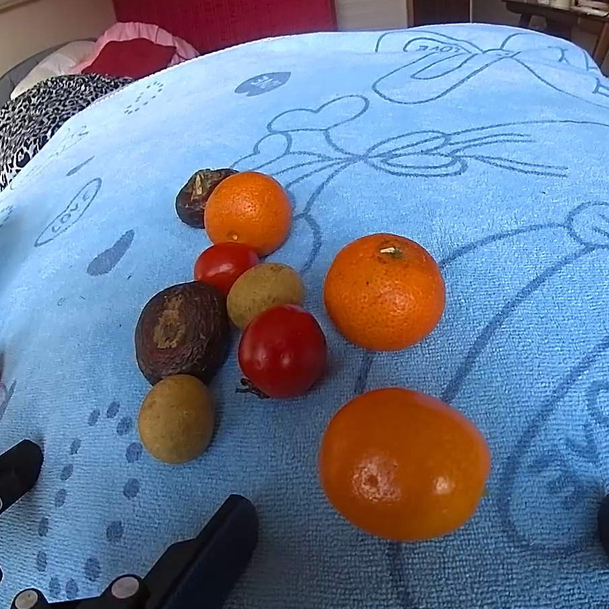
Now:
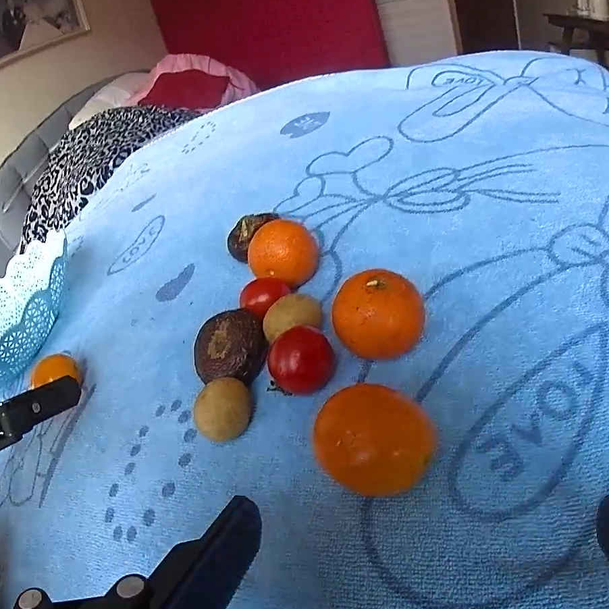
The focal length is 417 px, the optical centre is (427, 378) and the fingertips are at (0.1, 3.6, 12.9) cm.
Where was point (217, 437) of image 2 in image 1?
[170, 457]
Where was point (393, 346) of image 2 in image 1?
[411, 333]
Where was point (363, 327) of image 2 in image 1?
[375, 307]
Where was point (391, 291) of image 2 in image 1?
[409, 261]
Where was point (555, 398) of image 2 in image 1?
[606, 402]
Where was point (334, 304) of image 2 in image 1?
[327, 278]
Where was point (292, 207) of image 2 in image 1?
[253, 165]
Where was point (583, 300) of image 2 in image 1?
out of view
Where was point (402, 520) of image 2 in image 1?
[446, 566]
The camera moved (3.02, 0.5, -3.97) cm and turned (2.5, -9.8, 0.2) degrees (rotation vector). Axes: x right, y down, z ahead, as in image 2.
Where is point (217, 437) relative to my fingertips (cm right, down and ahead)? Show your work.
Same point in image 1: (170, 457)
Lens distortion: too large to triangulate
Estimated depth ≈ 15.8 cm
Right of the camera ≈ -8.9 cm
Down from the camera ≈ 2.5 cm
From the fingertips = (right, down, depth) − fingertips = (-8.9, 2.5, 15.8) − (0.1, 3.6, 12.9) = (-9.0, -1.1, 2.9) cm
Would the fingertips close on that exact spot? no
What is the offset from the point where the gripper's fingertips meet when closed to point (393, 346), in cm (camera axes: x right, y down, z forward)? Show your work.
Same point in image 1: (411, 333)
Lens distortion: small
With the camera's turn undone = (411, 333) rotated by (-2.5, 9.8, -0.2) degrees = (482, 351)
Shift in x = 482 − 393 = 89 px
Pixels from centre = 482 − 427 = 55 px
Depth = (focal length × move right − pixels from centre × move ahead) ÷ shift = (417 × 3.02 − 55 × (-3.97)) ÷ 89 = (1259.34 − (-218.35)) ÷ 89 = 1477.69 ÷ 89 = 16.6 cm
Right of the camera = (x − centre x) × depth ÷ focal length = (393 − 427) × 16.6 ÷ 417 = -1.4 cm
Down from the camera = (y − centre y) × depth ÷ focal length = (346 − 378) × 16.6 ÷ 417 = -1.3 cm
From the fingertips = (right, down, depth) − fingertips = (-1.4, -1.3, 16.6) − (0.1, 3.6, 12.9) = (-1.5, -4.9, 3.7) cm
Would the fingertips close on that exact spot? no
